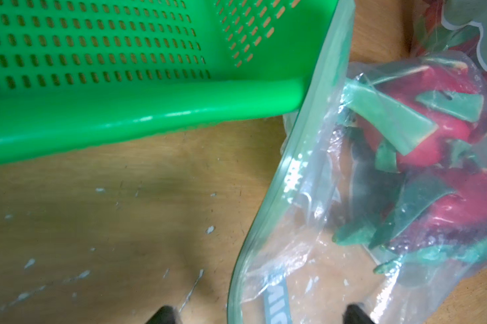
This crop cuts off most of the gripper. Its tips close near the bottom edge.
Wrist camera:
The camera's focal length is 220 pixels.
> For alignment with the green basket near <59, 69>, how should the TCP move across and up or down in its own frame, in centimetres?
left: 11.9 cm, up: 8.8 cm
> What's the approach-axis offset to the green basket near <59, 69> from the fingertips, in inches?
approx. 3.6 in
